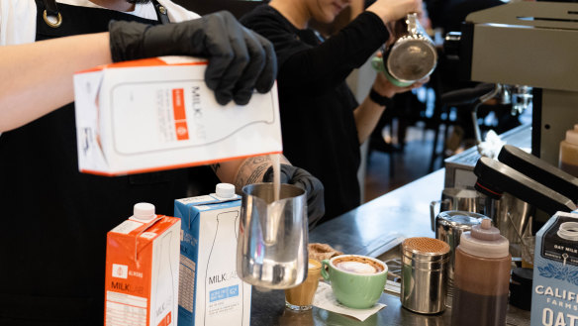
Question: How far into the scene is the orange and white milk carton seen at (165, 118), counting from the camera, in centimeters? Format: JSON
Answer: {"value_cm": 96.7}

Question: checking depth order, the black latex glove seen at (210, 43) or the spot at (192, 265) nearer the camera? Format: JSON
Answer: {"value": "black latex glove seen at (210, 43)"}

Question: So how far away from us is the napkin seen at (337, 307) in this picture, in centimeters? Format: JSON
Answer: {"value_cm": 132.5}

